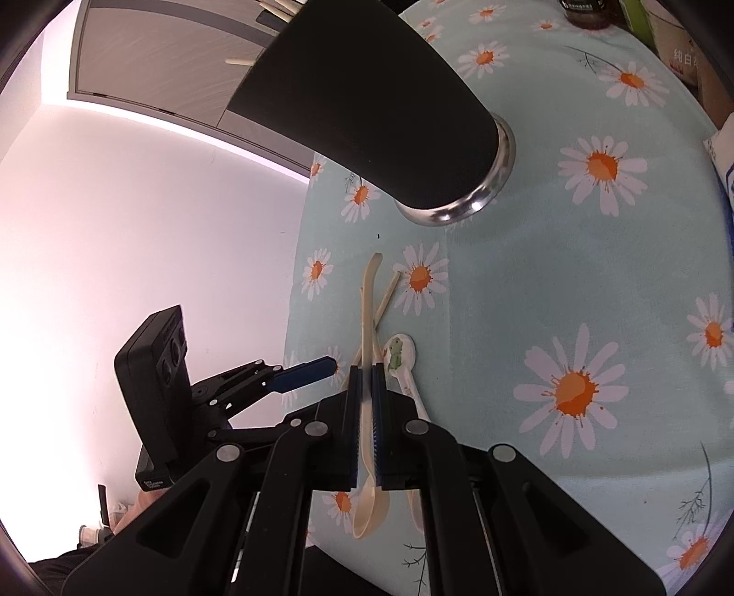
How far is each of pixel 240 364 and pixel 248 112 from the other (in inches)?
54.98

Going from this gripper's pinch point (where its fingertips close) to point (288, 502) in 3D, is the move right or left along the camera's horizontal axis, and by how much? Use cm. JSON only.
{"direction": "left", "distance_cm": 1.7}

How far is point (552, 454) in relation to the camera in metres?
0.109

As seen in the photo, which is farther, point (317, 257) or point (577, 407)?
point (317, 257)

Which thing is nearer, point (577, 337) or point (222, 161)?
point (577, 337)

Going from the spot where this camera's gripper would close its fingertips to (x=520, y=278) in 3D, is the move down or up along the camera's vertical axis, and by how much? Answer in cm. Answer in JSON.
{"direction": "up", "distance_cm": 5.2}

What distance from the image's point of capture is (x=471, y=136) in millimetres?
141

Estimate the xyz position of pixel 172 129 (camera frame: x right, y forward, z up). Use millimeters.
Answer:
(-1074, 1071, 981)

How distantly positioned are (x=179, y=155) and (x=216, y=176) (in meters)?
0.268

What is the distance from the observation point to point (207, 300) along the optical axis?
1238 mm

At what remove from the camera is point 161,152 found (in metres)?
1.051

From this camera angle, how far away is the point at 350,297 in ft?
0.863

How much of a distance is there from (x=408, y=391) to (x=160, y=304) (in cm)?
132.7

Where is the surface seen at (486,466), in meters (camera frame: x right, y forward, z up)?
(0.034, 0.063, -0.044)

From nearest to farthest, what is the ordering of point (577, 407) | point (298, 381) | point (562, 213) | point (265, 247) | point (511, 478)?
point (511, 478), point (577, 407), point (562, 213), point (298, 381), point (265, 247)

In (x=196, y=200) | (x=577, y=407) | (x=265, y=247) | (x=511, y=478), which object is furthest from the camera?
(x=265, y=247)

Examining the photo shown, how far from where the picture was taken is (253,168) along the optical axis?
4.741ft

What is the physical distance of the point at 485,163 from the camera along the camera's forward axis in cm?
15.8

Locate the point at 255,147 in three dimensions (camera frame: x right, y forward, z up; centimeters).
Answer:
(-62.2, 135.3, 90.1)

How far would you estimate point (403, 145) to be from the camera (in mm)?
137

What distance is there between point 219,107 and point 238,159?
14.80 inches

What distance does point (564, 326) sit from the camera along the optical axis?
122 millimetres

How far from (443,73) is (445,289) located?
0.460 ft

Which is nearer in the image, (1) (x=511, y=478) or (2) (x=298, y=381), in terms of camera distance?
(1) (x=511, y=478)

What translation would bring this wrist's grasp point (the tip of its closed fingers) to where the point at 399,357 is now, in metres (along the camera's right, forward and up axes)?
(0.025, 0.073, -0.002)

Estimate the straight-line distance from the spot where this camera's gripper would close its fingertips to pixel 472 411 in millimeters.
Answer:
74

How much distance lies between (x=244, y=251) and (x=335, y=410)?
1.482 meters
